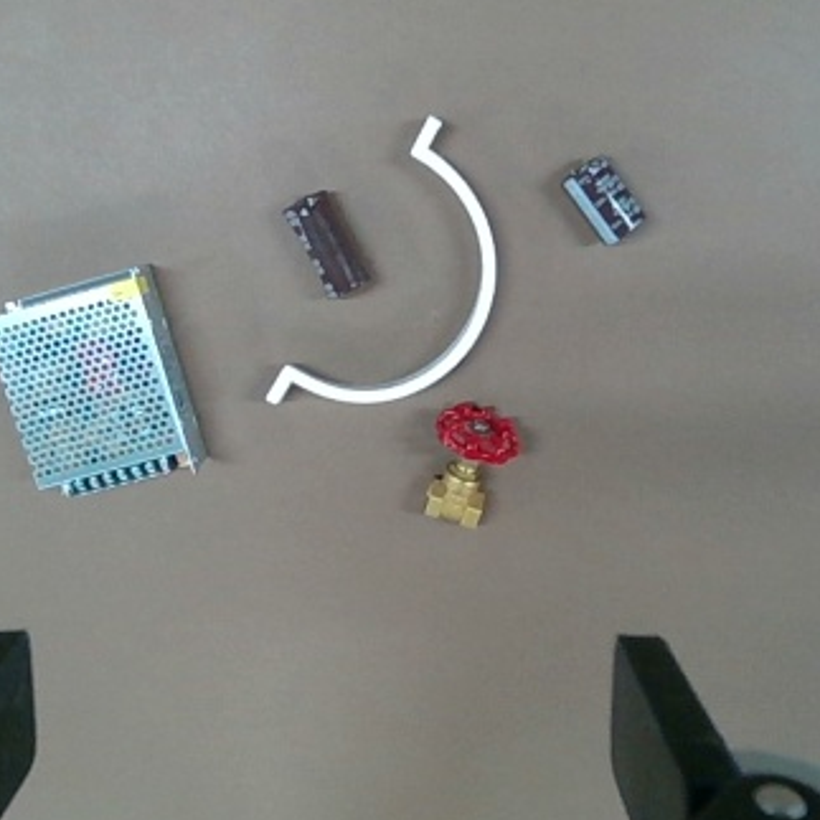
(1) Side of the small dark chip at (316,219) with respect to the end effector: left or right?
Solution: The answer is left.
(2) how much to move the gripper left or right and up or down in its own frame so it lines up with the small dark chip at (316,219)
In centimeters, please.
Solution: Move 3.1 cm to the left and 8.3 cm up.
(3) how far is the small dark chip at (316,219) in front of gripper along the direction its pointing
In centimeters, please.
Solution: 42.9 cm ahead.
